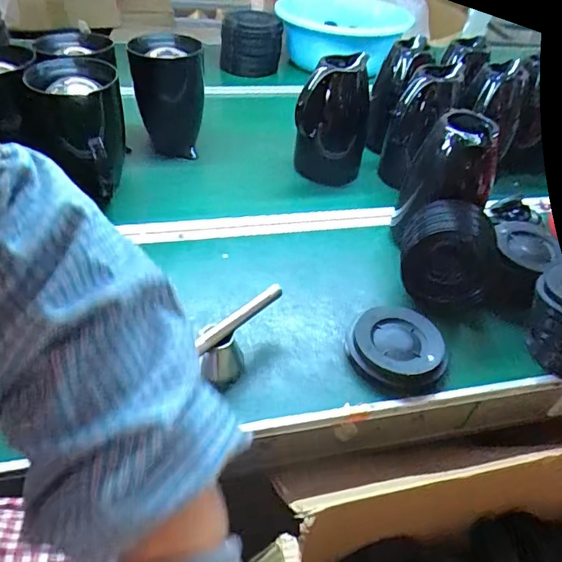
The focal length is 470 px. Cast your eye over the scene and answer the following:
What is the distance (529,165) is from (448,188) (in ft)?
1.16

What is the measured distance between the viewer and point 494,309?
0.65 m

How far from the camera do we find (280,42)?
1.34m

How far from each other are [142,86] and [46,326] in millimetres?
771

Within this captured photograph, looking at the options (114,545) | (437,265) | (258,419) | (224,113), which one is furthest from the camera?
(224,113)

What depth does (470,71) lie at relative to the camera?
0.98 m

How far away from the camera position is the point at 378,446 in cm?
67.0

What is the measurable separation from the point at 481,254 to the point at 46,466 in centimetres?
58.3

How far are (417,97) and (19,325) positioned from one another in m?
0.78

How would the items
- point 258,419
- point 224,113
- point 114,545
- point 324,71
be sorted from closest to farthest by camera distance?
point 114,545 < point 258,419 < point 324,71 < point 224,113

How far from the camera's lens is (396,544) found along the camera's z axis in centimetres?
64.7

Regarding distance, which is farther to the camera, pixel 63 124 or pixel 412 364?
pixel 63 124

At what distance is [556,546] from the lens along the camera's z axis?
2.001 feet

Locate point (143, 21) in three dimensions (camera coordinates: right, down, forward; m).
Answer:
(-0.568, -1.075, 1.961)

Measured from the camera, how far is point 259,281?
678 mm

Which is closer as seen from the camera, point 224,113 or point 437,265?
point 437,265

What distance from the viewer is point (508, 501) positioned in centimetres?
61.6

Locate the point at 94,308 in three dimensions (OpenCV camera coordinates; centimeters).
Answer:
(-8.7, 1.3, 22.1)

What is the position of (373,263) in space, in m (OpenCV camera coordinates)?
(0.142, -0.028, 0.727)

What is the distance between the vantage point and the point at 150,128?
3.212ft

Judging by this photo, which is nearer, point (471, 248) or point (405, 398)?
point (405, 398)

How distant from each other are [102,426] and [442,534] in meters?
0.59

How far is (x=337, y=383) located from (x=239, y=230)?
315 mm
